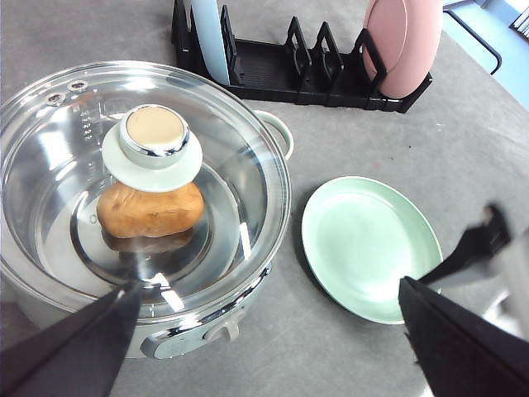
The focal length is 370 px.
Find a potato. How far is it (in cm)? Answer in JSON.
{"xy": [129, 212], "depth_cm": 33.3}
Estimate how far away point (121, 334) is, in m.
0.11
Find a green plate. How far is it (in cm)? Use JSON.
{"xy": [366, 236], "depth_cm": 52.4}
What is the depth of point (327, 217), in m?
0.52
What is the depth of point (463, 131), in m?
0.72
